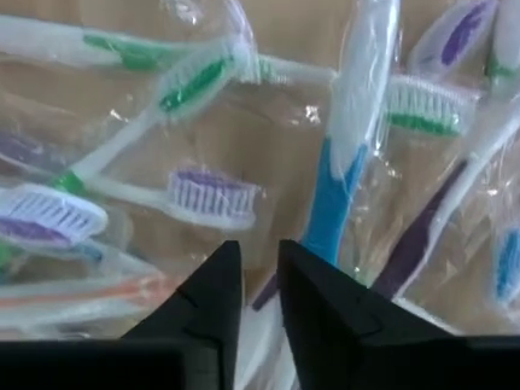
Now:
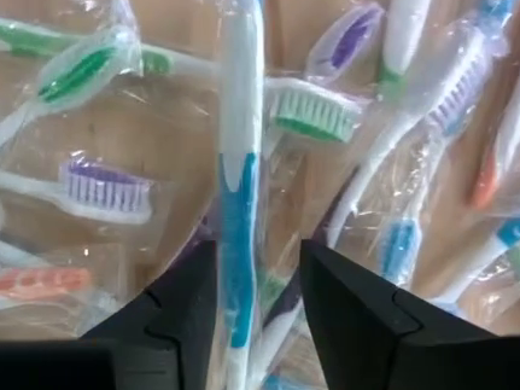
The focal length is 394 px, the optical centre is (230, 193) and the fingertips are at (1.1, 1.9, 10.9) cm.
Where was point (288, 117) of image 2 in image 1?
[398, 112]
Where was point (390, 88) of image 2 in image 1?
[502, 83]
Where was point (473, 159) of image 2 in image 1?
out of view
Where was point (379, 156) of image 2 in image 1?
[489, 150]
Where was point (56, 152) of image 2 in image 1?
[167, 161]
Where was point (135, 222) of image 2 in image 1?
[241, 228]
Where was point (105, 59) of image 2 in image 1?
[223, 68]
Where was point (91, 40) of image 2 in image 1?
[206, 50]
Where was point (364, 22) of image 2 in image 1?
[477, 14]
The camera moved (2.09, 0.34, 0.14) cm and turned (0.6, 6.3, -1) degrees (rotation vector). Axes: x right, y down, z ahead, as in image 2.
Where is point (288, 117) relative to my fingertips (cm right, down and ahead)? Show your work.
Same point in image 1: (398, 112)
Lens distortion: small
Without the rotation = (398, 112) rotated by (-0.6, -6.3, 1) degrees = (350, 122)
Shift in x = 350 − 288 = 62 px
Pixels from centre = 350 − 230 = 120 px
Depth = (focal length × move right − pixels from centre × move ahead) ÷ shift = (394 × 2.09 − 120 × 0.14) ÷ 62 = (823.46 − 16.8) ÷ 62 = 806.66 ÷ 62 = 13.0 cm
Right of the camera = (x − centre x) × depth ÷ focal length = (288 − 230) × 13.0 ÷ 394 = 1.9 cm
Down from the camera = (y − centre y) × depth ÷ focal length = (117 − 193) × 13.0 ÷ 394 = -2.5 cm
Offset = (right, down, depth) − fingertips = (1.9, -2.5, 13.0) − (1.1, 1.9, 10.9) = (0.8, -4.4, 2.1) cm
Between the fingers? no
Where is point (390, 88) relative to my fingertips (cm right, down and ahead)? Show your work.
Same point in image 1: (502, 83)
Lens distortion: small
Without the rotation = (502, 83) rotated by (-0.6, -6.3, 1) degrees = (443, 99)
Shift in x = 443 − 390 = 53 px
Pixels from centre = 443 − 230 = 213 px
Depth = (focal length × move right − pixels from centre × move ahead) ÷ shift = (394 × 2.09 − 213 × 0.14) ÷ 53 = (823.46 − 29.82) ÷ 53 = 793.64 ÷ 53 = 15.0 cm
Right of the camera = (x − centre x) × depth ÷ focal length = (390 − 230) × 15.0 ÷ 394 = 6.1 cm
Down from the camera = (y − centre y) × depth ÷ focal length = (88 − 193) × 15.0 ÷ 394 = -4.0 cm
Offset = (right, down, depth) − fingertips = (6.1, -4.0, 15.0) − (1.1, 1.9, 10.9) = (5.0, -5.9, 4.1) cm
Between the fingers? no
